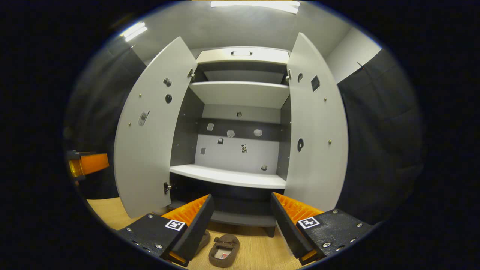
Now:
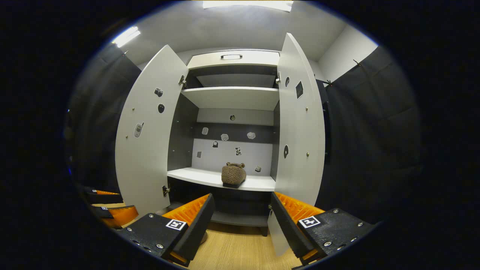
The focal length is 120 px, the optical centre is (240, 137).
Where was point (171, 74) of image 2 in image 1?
[180, 66]
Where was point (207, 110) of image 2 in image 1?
[213, 106]
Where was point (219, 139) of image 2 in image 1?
[225, 135]
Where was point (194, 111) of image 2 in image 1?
[200, 107]
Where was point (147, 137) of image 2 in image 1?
[151, 127]
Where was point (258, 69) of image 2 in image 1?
[268, 66]
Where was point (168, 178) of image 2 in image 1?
[170, 174]
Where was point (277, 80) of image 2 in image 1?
[287, 77]
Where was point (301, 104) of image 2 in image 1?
[319, 96]
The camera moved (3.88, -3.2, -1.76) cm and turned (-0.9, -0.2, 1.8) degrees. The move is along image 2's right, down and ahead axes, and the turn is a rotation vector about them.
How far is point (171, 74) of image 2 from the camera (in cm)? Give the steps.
Match in image 1: (180, 66)
Lens distortion: too large to triangulate
Depth by eye: about 39.0 cm
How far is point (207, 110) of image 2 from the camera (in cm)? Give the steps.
Match in image 1: (213, 106)
Lens distortion: too large to triangulate
Depth by eye: about 77.4 cm
